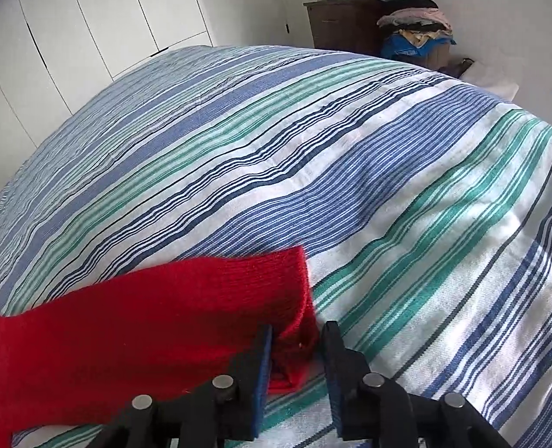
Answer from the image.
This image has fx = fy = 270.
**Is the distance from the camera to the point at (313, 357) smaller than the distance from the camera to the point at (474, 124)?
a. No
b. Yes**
b.

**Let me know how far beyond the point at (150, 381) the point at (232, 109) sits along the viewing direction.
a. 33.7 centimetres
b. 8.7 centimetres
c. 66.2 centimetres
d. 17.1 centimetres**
d.

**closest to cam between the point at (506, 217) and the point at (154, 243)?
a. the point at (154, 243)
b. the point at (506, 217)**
b.

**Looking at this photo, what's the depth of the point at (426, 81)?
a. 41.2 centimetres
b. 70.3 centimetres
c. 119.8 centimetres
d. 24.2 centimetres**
d.

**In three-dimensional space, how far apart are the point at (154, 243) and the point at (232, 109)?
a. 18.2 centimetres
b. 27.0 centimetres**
a.

